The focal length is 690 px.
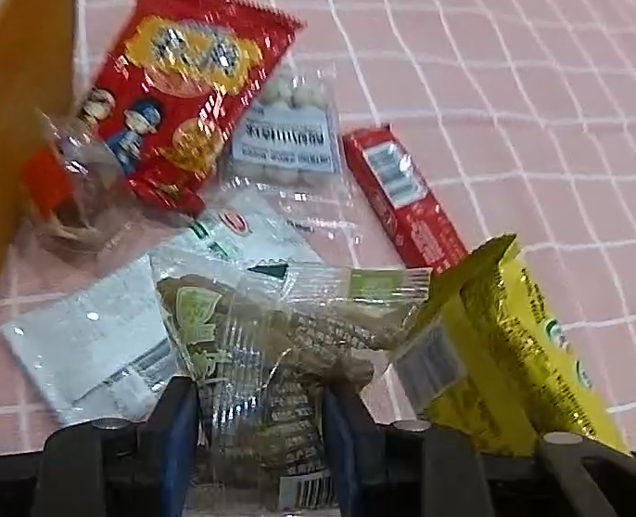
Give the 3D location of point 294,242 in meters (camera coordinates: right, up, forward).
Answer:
(-0.011, 0.007, 0.320)

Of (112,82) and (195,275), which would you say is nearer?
(195,275)

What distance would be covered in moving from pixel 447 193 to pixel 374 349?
0.223 metres

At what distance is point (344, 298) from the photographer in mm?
159

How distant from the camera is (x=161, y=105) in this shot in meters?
0.303

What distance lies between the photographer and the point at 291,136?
331 millimetres

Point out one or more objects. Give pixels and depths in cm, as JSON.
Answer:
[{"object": "flat white sachet", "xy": [115, 345], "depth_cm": 26.1}, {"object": "pink checked cloth", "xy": [497, 2], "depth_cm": 46.9}, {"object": "red bag", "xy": [193, 104], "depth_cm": 30.3}]

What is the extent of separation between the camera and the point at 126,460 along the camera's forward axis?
105mm

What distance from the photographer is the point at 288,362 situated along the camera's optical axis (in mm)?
146

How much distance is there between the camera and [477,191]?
369 millimetres

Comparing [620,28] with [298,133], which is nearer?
[298,133]

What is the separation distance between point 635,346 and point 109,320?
0.271 meters

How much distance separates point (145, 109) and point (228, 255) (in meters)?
0.077

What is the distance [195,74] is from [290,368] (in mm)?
200

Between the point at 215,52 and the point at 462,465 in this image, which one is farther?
the point at 215,52

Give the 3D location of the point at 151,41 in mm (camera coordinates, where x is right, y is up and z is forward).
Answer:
(-79, 104, 314)

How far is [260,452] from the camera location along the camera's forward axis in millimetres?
140

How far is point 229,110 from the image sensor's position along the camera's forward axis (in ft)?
0.986
